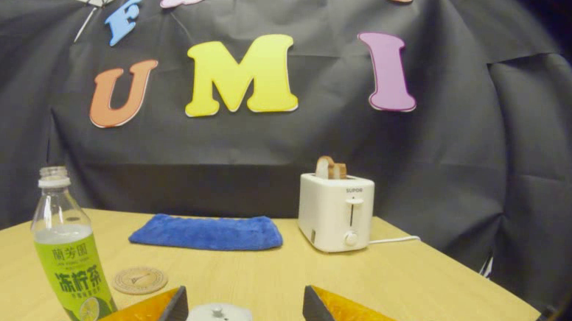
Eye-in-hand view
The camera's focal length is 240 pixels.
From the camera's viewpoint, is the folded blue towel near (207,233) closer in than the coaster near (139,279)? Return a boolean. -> false
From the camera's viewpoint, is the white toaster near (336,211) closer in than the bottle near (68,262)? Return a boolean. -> false
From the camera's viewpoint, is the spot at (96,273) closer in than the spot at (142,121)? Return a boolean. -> true
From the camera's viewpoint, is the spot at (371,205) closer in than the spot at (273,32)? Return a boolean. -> true
